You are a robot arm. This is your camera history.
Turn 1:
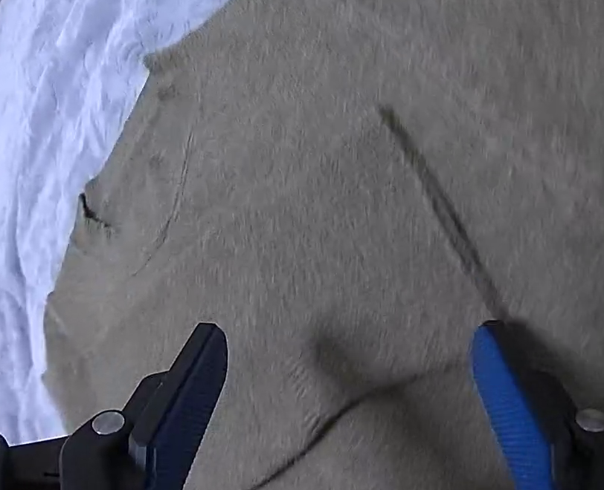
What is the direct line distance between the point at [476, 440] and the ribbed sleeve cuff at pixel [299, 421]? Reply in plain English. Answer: Approximately 2.9 in.
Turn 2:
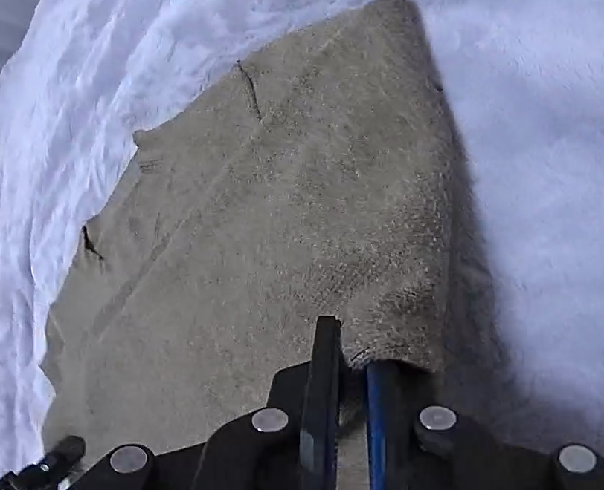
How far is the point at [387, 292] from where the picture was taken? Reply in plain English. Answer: Approximately 5.5 in.
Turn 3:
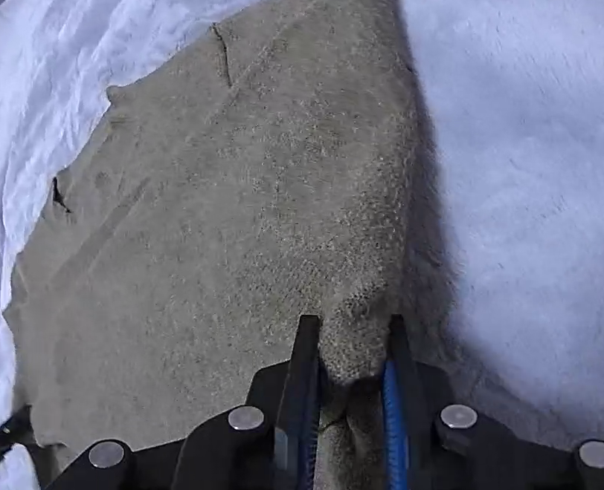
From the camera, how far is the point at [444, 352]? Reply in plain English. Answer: It's about 4.7 in away.
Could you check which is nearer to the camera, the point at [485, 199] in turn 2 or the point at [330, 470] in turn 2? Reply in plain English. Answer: Pretty sure it's the point at [330, 470] in turn 2.
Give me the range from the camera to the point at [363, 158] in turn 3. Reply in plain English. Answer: Looks like 5.3 in.
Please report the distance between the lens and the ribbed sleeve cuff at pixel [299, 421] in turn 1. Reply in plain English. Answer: It's roughly 6.7 in from the lens.
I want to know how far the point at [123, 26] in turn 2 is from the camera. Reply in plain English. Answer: Roughly 13.5 in.
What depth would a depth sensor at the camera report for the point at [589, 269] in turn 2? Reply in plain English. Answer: Somewhere near 4.0 in.
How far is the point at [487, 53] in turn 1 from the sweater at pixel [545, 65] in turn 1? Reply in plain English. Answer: About 0.8 in.
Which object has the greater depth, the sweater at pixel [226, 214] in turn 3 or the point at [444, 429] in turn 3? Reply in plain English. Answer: the sweater at pixel [226, 214] in turn 3
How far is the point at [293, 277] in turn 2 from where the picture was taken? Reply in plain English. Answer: Approximately 6.8 in.
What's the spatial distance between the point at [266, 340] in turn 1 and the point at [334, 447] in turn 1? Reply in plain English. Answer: It's about 2.1 in.
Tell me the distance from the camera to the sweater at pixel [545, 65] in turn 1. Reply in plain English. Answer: Looks like 4.2 in.
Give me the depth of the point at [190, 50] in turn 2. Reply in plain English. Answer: Estimated at 9.9 in.
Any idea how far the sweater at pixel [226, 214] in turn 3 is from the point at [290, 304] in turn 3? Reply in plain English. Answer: It's about 2.0 in.
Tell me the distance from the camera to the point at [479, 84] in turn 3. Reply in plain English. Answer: It's roughly 4.7 in from the lens.
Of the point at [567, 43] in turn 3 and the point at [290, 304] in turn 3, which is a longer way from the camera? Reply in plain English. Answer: the point at [290, 304] in turn 3
